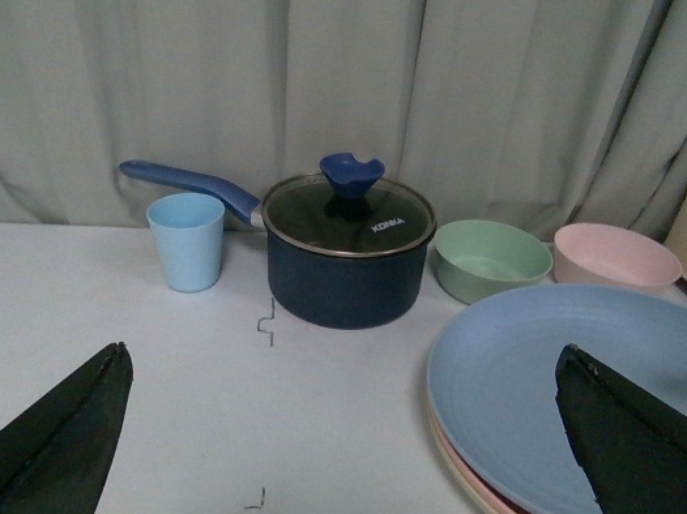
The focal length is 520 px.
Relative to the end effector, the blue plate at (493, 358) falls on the right.
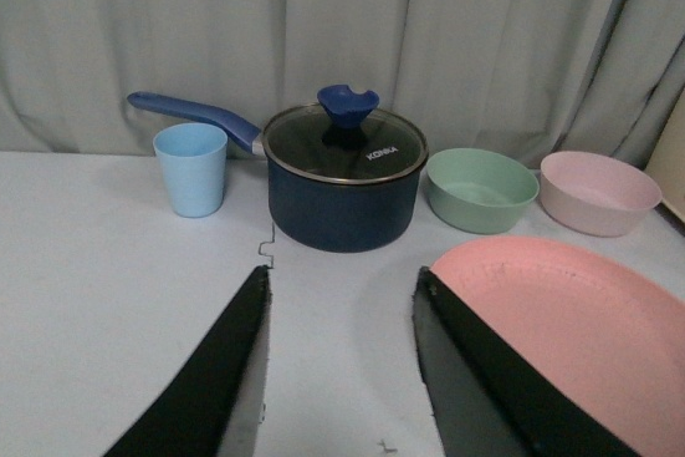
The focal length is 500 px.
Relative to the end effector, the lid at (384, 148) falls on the right.
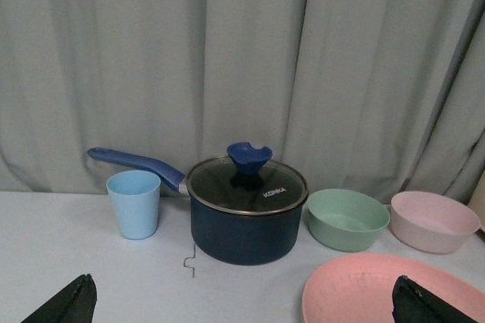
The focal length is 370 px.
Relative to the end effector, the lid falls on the right.
